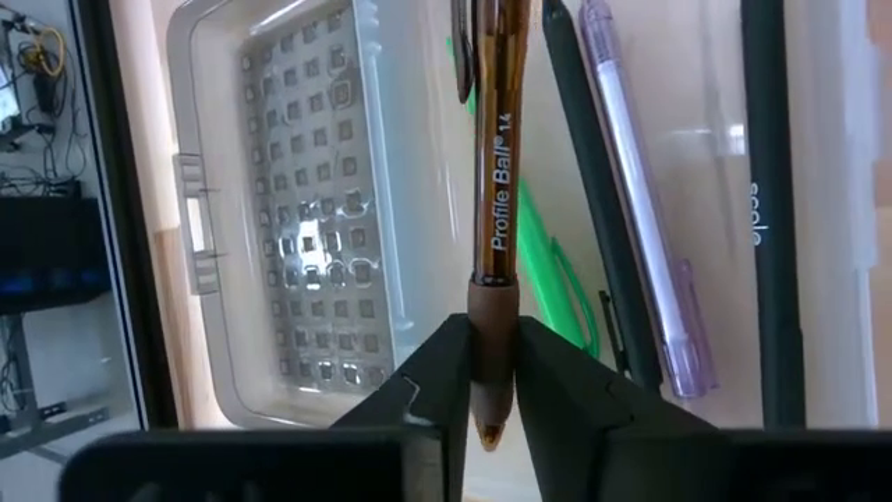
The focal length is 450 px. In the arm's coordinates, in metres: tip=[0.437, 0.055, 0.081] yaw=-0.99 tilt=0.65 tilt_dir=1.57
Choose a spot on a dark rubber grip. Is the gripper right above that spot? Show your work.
Dark rubber grip: at (491, 301)
Spot straight below the gripper: (557, 310)
Offset right in the image ~ 0.007 m (measured in the arm's xy plane; from this camera angle, the point appears left of the landing spot)
Offset up in the image ~ 0.009 m
Image right, in the arm's axes = (cos(yaw), sin(yaw)) = (cos(-0.99), sin(-0.99)) = (0.549, -0.836)
Image up, in the arm's axes = (-sin(yaw), cos(yaw)) = (0.836, 0.549)
Move = offset right * image right + offset up * image up = 0.007 * (0.549, -0.836) + 0.009 * (0.836, 0.549) = (0.011, -0.001) m
Target = tip + move = (0.437, 0.055) + (0.011, -0.001) = (0.448, 0.054) m
Length of the move = sqrt(0.011**2 + (-0.001)**2) = 0.011 m
Lined up (within 0.02 m)? 0.011 < 0.02, so yes
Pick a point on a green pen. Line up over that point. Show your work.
Green pen: at (566, 285)
Spot straight below the gripper: (557, 310)
Offset right in the image ~ 0.000 m
Offset up in the image ~ 0.008 m
Image right, in the arm's axes = (cos(yaw), sin(yaw)) = (cos(-0.99), sin(-0.99)) = (0.549, -0.836)
Image up, in the arm's axes = (-sin(yaw), cos(yaw)) = (0.836, 0.549)
Move = offset right * image right + offset up * image up = 0.000 * (0.549, -0.836) + 0.008 * (0.836, 0.549) = (0.007, 0.004) m
Target = tip + move = (0.437, 0.055) + (0.007, 0.004) = (0.444, 0.059) m
Length of the move = sqrt(0.007**2 + 0.004**2) = 0.008 m
Lined up already (within 0.02 m)? 0.008 < 0.02, so yes
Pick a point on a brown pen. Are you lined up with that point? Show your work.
Brown pen: at (498, 140)
Spot straight below the gripper: (557, 310)
Offset right in the image ~ 0.012 m (measured in the arm's xy plane; from this camera angle, the point appears left of the landing spot)
Offset up in the image ~ 0.041 m
Image right, in the arm's axes = (cos(yaw), sin(yaw)) = (cos(-0.99), sin(-0.99)) = (0.549, -0.836)
Image up, in the arm's axes = (-sin(yaw), cos(yaw)) = (0.836, 0.549)
Move = offset right * image right + offset up * image up = 0.012 * (0.549, -0.836) + 0.041 * (0.836, 0.549) = (0.041, 0.012) m
Target = tip + move = (0.437, 0.055) + (0.041, 0.012) = (0.478, 0.067) m
Length of the move = sqrt(0.041**2 + 0.012**2) = 0.043 m
Lined up (within 0.02 m)? 0.043 >= 0.02, so no
